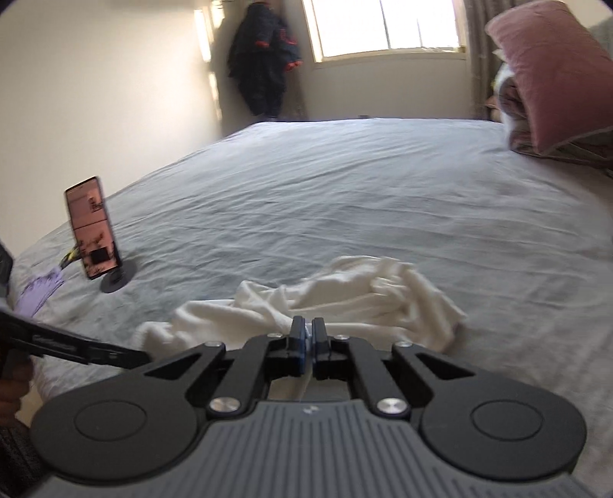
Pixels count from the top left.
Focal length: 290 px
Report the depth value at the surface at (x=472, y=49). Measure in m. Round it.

The surface at (x=472, y=49) sits about 1.49 meters away.

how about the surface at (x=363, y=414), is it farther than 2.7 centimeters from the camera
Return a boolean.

True

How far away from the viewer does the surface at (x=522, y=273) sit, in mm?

281 millimeters, roughly.

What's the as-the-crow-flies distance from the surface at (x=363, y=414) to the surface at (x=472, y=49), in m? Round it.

It's about 2.50 meters.

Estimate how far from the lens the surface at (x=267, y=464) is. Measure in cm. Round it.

The depth is 4 centimeters.

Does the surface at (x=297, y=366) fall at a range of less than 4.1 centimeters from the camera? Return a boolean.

False

